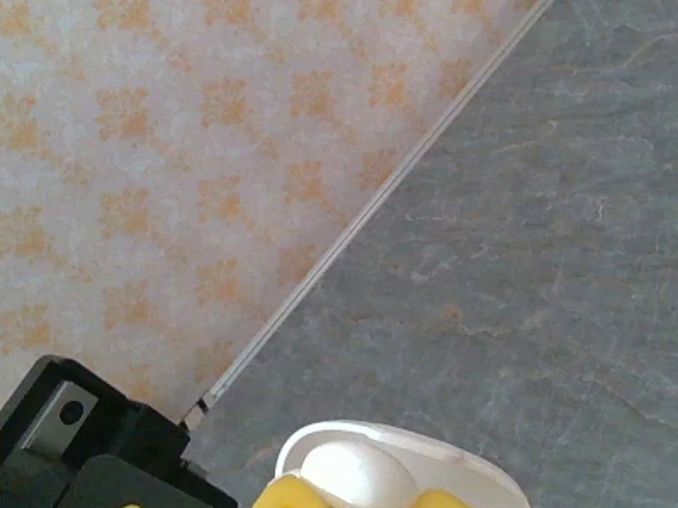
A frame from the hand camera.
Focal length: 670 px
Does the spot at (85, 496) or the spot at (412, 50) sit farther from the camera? the spot at (412, 50)
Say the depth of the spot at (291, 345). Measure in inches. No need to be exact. around 25 inches
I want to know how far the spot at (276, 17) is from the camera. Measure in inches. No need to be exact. around 26 inches
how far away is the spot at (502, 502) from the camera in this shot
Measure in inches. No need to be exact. around 4 inches
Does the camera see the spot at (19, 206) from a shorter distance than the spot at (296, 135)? yes
